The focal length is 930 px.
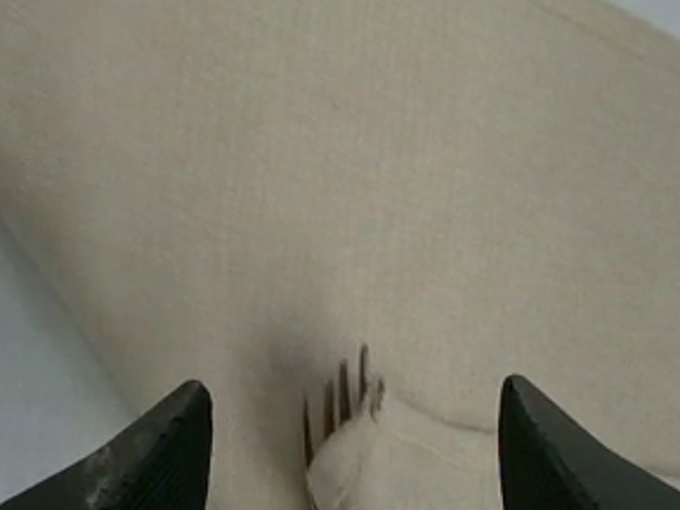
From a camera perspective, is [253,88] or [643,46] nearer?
[253,88]

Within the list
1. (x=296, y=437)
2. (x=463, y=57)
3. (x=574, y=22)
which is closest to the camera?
(x=296, y=437)

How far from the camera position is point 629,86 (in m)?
0.328

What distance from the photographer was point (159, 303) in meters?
0.204

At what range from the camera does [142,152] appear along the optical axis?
20.7cm

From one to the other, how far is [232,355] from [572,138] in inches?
5.87

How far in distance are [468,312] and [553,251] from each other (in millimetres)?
45

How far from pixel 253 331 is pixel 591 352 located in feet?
0.417

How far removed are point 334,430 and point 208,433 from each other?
84 mm

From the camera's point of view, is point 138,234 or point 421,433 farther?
point 421,433

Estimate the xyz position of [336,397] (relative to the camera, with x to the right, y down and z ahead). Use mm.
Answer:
(-1, 35, 229)

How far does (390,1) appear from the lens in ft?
0.857

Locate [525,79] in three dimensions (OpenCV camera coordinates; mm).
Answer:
(58, -55, 293)

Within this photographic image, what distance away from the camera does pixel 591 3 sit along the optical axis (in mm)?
322

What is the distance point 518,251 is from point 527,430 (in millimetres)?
158

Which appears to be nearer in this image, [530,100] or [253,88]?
[253,88]

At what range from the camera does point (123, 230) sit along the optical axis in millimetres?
202

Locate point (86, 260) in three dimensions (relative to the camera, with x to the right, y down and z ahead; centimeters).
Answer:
(-5.3, 0.1, 19.5)

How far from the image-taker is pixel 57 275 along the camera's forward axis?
191mm

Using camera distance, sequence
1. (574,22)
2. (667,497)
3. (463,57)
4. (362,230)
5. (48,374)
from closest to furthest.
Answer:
(667,497) < (48,374) < (362,230) < (463,57) < (574,22)

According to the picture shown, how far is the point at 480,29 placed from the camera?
0.927 feet

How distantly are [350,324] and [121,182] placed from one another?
0.069 m

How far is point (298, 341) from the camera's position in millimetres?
225
